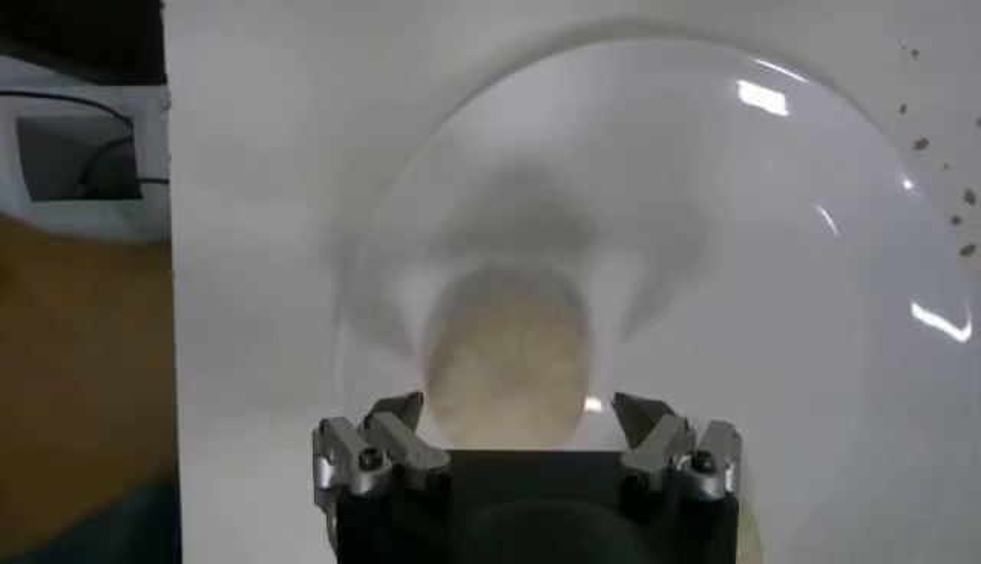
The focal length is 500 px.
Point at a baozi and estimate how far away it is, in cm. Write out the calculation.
Location: (506, 353)
Edges: (423, 357), (589, 357)
Size in the image = 589 − 423 = 166 px
True size ≈ 8.6 cm
Depth = focal length × true size / size in the image = 500 × 8.6 / 166 = 25.9 cm
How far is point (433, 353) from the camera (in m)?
0.26
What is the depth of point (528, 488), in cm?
14.8
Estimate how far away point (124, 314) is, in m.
0.98
